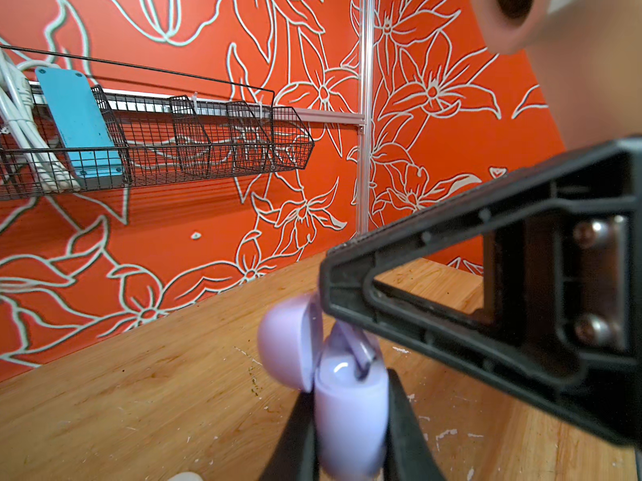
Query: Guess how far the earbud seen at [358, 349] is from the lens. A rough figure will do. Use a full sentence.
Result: The earbud seen at [358, 349] appears at a camera distance of 8 centimeters.
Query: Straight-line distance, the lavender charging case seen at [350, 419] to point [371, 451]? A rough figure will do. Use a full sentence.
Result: The distance separating the lavender charging case seen at [350, 419] and point [371, 451] is roughly 1 centimeter.
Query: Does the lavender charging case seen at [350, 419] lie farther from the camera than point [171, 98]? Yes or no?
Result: no
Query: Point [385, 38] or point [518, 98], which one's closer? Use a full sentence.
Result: Measured from the camera, the closer of point [518, 98] and point [385, 38] is point [518, 98].
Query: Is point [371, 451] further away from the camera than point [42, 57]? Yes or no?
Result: no
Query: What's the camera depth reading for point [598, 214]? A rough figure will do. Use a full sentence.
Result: Seen from the camera, point [598, 214] lies at a depth of 6 centimeters.
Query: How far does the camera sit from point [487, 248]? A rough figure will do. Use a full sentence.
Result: The z-distance from the camera to point [487, 248] is 10 centimeters.
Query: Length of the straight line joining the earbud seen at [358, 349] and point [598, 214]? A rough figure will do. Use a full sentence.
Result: The distance separating the earbud seen at [358, 349] and point [598, 214] is roughly 7 centimeters.
